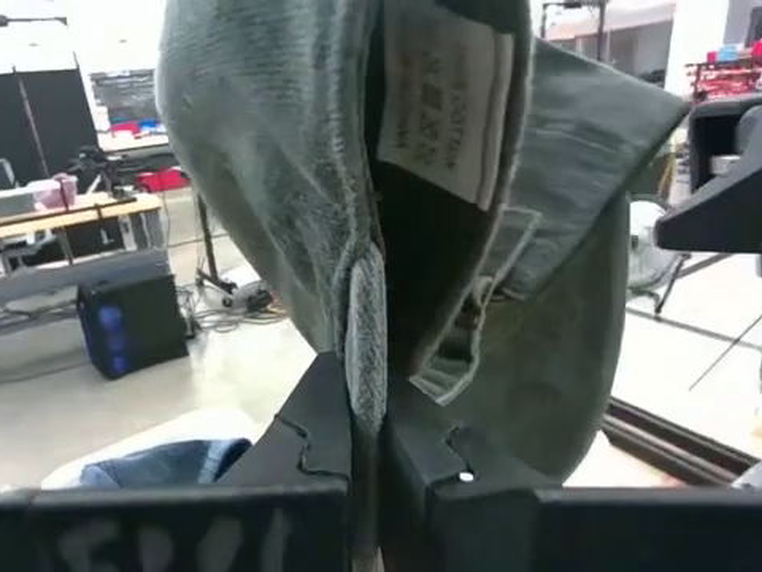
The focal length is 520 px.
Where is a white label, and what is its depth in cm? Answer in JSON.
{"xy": [446, 53], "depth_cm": 9.8}
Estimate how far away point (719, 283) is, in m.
2.873
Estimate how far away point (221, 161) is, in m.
0.119
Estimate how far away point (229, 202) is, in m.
0.125
